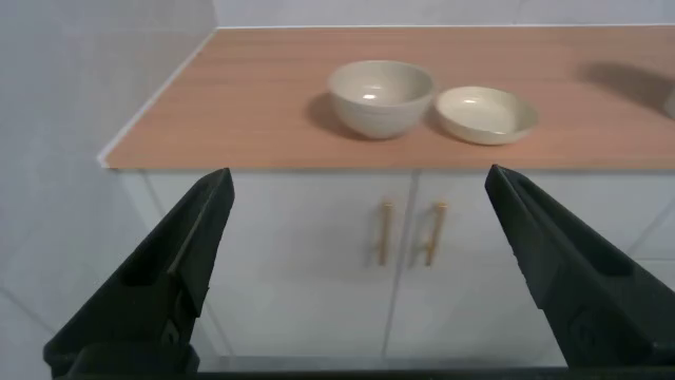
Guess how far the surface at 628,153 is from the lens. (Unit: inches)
Maybe 15.1 inches.
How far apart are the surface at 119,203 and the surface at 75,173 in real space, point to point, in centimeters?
7.5 centimeters or so.
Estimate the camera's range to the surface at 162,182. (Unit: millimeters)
417 millimeters.
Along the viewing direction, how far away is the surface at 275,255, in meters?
It's roughly 0.514 meters from the lens.
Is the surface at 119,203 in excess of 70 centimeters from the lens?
Nope
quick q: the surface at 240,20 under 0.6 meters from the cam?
Nope
